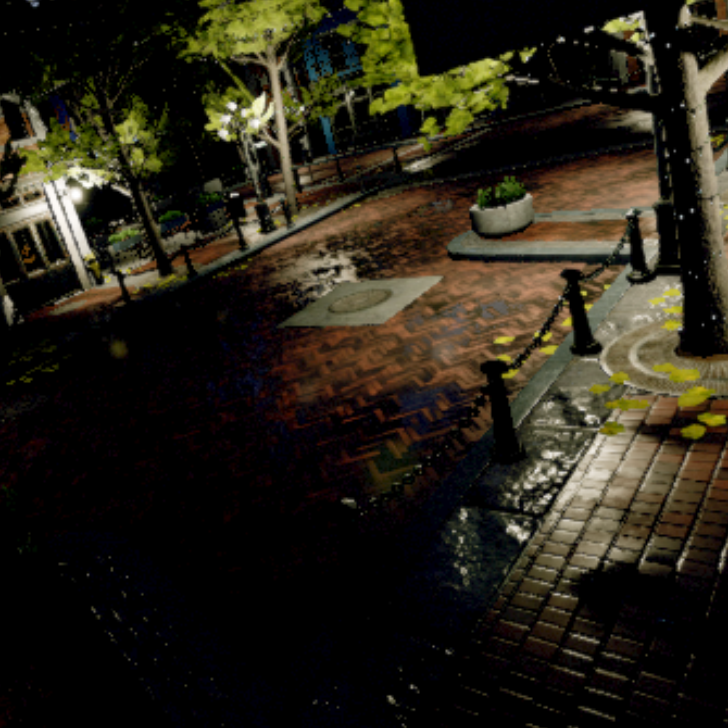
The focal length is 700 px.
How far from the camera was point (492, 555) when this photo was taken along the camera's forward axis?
186 inches

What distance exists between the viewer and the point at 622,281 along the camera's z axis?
888 centimetres

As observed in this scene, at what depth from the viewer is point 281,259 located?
16.3 m

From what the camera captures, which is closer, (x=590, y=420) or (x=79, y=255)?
(x=590, y=420)

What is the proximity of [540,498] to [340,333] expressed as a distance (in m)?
5.39

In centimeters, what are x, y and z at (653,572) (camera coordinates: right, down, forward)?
(162, 119, 435)

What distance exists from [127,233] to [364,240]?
8.02m

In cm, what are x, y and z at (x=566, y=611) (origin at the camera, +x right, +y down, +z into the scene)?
(110, 140, 420)

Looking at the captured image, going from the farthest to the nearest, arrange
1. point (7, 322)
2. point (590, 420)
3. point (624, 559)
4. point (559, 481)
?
point (7, 322) → point (590, 420) → point (559, 481) → point (624, 559)

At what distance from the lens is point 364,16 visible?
602cm

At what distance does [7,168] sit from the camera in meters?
11.8

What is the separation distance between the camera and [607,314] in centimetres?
805

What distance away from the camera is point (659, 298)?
8093 millimetres

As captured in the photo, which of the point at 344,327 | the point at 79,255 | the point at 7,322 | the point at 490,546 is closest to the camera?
the point at 490,546

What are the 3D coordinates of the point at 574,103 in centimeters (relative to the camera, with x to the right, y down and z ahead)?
(825, -1063, 2963)

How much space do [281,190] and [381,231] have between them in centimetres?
1617

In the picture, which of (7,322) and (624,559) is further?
(7,322)

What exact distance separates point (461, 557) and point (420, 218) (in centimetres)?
1269

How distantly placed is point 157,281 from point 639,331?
1269cm

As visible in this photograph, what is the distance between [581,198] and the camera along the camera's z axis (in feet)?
46.5

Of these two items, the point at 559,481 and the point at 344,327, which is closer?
the point at 559,481

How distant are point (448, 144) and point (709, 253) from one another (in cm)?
2466

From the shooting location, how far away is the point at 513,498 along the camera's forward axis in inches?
207
